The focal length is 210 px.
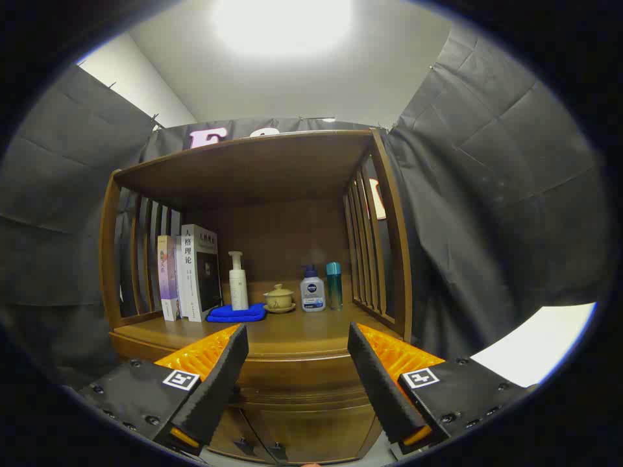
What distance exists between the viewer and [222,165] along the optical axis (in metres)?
0.38

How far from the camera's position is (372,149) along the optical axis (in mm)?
340

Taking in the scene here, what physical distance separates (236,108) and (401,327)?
10.678 feet

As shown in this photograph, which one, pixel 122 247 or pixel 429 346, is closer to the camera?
pixel 122 247

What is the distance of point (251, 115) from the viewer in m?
2.55

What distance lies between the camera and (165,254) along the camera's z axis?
405 millimetres

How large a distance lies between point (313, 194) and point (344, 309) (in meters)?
0.38

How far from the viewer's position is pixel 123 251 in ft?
2.34

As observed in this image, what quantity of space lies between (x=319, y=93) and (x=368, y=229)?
2.76m

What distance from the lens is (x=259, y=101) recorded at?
2.29 metres

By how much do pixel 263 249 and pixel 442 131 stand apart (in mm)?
1270

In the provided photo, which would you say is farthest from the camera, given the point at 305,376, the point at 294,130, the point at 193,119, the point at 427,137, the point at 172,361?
the point at 193,119

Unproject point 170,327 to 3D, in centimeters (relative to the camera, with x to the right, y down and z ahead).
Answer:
(-30.1, 22.9, 33.7)

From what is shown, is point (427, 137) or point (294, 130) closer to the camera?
point (427, 137)

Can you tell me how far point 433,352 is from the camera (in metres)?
0.82

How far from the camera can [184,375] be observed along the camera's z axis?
5.8 cm

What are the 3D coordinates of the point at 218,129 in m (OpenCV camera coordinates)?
(-0.683, -0.908, 1.305)

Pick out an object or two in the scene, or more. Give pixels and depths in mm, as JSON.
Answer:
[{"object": "closed drawer", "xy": [296, 377], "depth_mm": 233}, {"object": "countertop", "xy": [302, 331], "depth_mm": 359}]
